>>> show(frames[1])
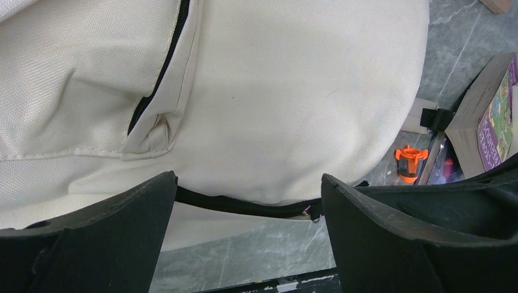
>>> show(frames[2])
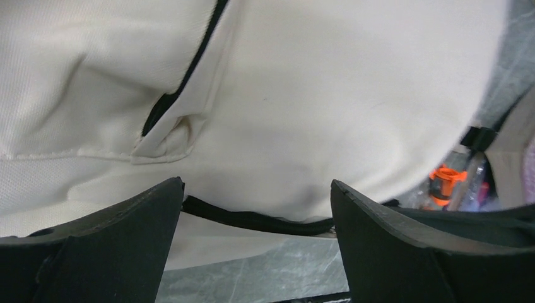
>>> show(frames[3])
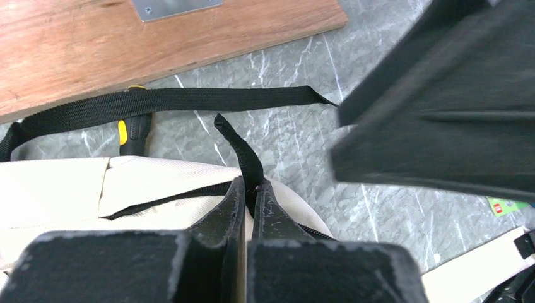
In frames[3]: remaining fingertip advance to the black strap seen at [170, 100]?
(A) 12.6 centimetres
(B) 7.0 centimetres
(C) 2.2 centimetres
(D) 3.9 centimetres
A
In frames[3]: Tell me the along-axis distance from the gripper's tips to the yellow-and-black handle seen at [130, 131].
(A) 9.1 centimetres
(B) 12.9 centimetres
A
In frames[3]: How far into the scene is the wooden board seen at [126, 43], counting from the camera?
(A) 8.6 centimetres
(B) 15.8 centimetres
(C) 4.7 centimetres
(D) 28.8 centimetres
D
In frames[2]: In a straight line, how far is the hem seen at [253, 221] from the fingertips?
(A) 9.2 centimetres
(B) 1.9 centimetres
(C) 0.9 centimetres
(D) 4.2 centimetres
D
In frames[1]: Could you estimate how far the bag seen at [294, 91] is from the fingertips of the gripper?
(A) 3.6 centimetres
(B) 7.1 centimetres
B
